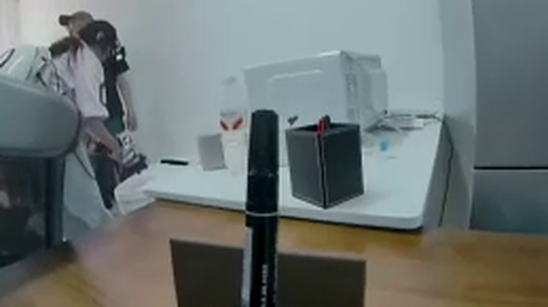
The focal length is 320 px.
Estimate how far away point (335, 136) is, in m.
0.465
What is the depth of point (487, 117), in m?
0.731
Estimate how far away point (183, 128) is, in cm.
225.1
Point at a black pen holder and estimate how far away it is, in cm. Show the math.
Position in the image: (322, 159)
Endpoints: (323, 132), (327, 206)
Size in pixels = √((327 - 323)² + (206 - 132)²) = 74 px
Physical size ≈ 11.3 cm
Distance from the camera = focal length · physical size / size in pixels = 320 · 11.3 / 74 = 48.9 cm
